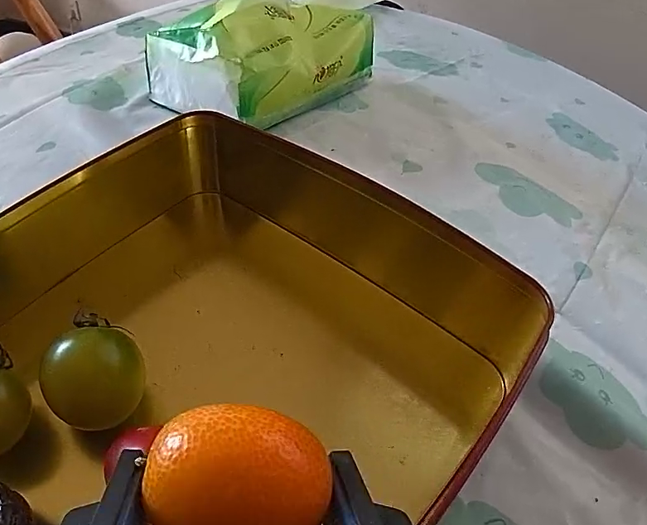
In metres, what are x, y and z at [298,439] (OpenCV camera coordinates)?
(-0.005, 0.037, 0.102)

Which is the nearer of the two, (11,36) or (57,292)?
(57,292)

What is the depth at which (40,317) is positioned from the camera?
7.50 inches

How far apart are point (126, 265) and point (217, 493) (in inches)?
5.88

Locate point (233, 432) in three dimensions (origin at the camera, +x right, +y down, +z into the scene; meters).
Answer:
(-0.018, 0.034, 0.098)

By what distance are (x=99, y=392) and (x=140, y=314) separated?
0.057 m

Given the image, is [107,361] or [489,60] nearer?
[107,361]

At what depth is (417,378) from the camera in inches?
7.41

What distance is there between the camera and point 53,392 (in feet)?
0.469

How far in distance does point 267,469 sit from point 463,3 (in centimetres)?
93.0

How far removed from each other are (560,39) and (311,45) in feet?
2.110

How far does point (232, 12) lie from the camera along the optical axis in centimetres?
29.0

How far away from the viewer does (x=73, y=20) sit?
5.563ft

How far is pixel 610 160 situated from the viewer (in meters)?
0.339

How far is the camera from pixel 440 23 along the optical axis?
50.8cm

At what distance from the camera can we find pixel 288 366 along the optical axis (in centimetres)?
18.7

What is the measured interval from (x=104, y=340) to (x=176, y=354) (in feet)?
0.130

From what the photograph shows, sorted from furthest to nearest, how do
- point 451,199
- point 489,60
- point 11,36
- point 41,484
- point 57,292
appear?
1. point 11,36
2. point 489,60
3. point 451,199
4. point 57,292
5. point 41,484

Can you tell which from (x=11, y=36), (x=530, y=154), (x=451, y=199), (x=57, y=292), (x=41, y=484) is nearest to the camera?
(x=41, y=484)

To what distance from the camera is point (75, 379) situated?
143 millimetres

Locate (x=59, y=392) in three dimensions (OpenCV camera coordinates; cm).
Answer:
(-8.3, 4.0, 14.2)

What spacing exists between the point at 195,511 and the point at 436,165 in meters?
0.251

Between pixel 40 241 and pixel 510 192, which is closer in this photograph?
pixel 40 241
